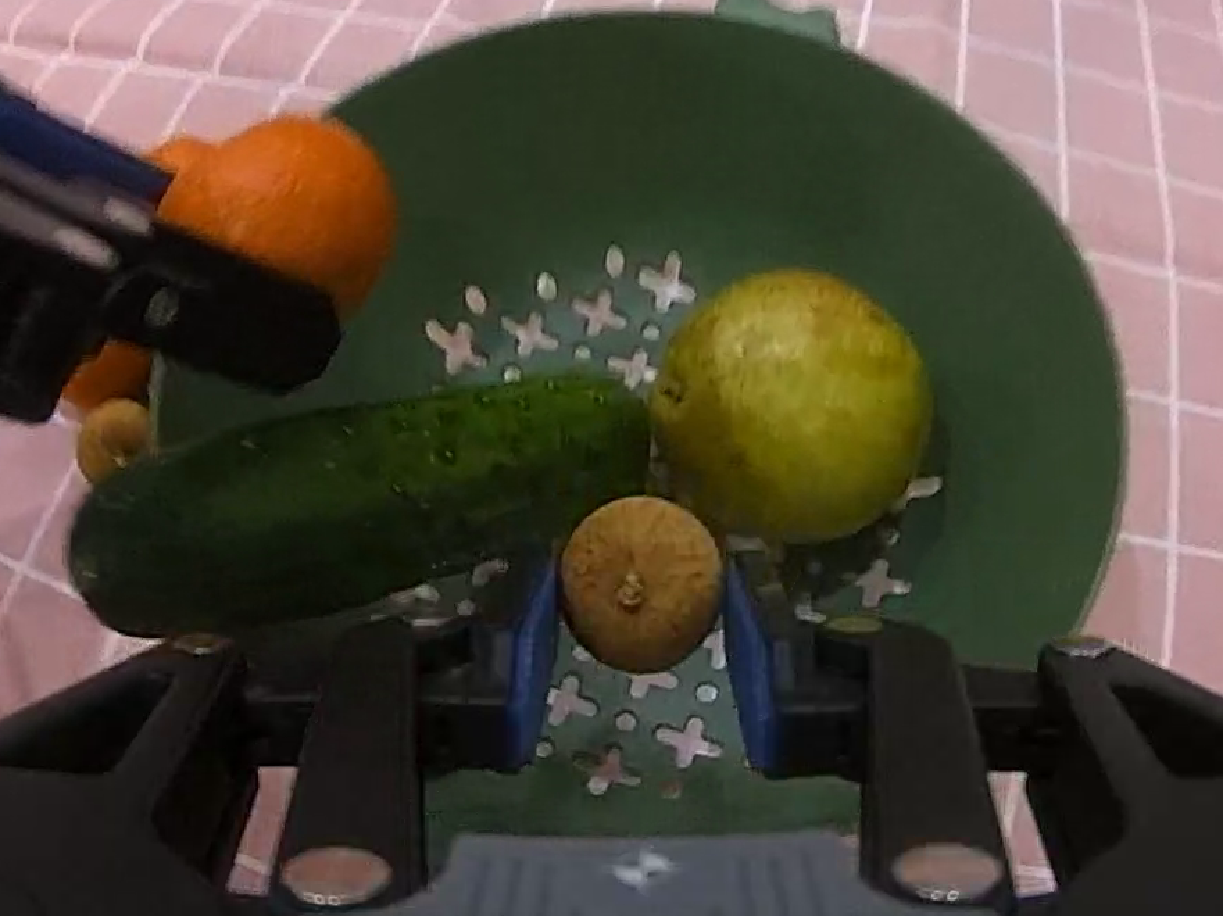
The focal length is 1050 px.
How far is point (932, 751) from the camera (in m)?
0.073
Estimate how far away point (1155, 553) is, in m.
0.256
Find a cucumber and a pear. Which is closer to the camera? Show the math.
Cucumber: at (293, 518), depth ≈ 16.1 cm
Pear: at (794, 404), depth ≈ 21.6 cm
Depths: 16.1 < 21.6
Answer: cucumber
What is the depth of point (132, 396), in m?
0.265
